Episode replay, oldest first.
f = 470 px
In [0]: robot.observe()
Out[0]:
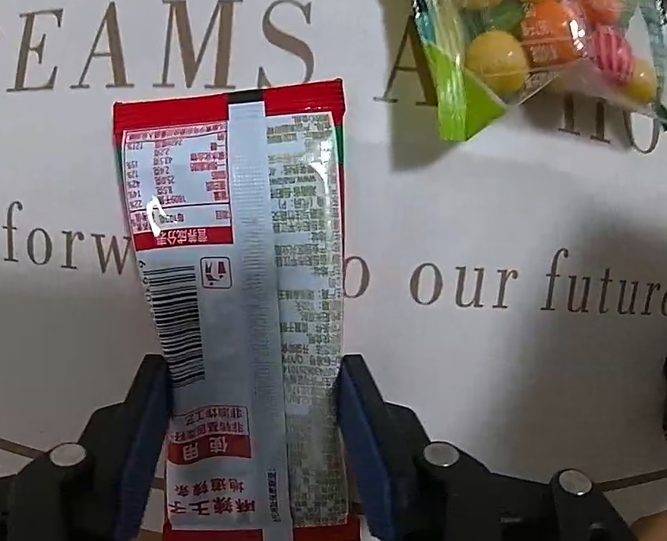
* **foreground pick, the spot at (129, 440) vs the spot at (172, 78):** the spot at (129, 440)
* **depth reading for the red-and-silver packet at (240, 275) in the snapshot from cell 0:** 100 mm
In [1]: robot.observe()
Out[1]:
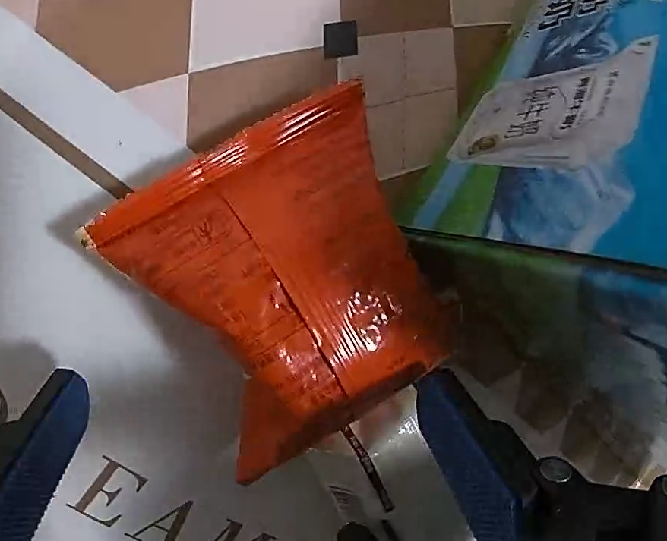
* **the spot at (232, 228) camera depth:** 116 mm
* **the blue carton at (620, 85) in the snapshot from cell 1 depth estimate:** 94 mm
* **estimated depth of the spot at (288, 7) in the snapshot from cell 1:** 131 mm
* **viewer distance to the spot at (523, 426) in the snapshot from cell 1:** 201 mm
